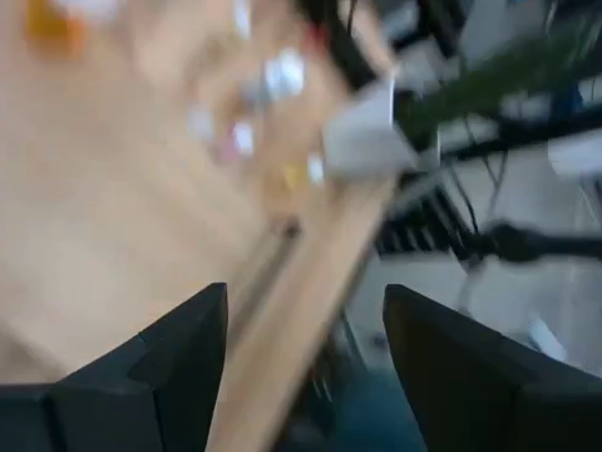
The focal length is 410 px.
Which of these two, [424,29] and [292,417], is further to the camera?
[424,29]

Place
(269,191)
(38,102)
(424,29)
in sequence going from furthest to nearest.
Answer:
(424,29) > (269,191) > (38,102)

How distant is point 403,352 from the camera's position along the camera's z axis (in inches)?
3.74

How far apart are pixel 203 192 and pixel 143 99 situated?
0.086 m

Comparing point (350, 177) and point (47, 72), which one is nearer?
point (47, 72)

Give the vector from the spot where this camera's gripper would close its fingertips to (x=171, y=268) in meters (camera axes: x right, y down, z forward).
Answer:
(-0.101, 0.012, 0.194)

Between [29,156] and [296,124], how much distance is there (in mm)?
432

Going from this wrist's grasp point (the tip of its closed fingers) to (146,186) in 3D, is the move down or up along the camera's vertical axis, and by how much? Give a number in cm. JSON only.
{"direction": "up", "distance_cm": 5.0}

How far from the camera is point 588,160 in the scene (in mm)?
3884

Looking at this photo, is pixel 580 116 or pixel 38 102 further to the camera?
pixel 580 116

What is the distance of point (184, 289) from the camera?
1.019 feet

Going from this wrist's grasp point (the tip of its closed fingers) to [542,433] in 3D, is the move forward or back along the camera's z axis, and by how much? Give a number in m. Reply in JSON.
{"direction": "back", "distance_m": 0.055}

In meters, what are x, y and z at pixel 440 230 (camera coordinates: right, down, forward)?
(0.293, 0.009, 0.881)

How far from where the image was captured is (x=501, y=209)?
3270mm

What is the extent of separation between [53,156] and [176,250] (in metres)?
0.107

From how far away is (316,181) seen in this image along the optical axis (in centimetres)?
64.5

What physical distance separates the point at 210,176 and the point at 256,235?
0.223 feet

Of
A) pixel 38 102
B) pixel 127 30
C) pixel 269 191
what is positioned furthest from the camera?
pixel 269 191

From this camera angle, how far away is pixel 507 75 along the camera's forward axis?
1.661ft

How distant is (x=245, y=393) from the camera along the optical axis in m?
0.502

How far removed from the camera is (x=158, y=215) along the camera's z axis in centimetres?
30.3

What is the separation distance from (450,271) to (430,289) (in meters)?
0.266

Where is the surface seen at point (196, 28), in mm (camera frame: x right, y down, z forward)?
(-137, -258, 521)

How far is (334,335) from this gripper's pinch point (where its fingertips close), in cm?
54.4

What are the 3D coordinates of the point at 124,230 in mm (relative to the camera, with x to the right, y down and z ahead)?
(-127, 3, 283)

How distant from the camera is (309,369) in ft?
1.917

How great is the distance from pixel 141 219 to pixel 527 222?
392.0 cm
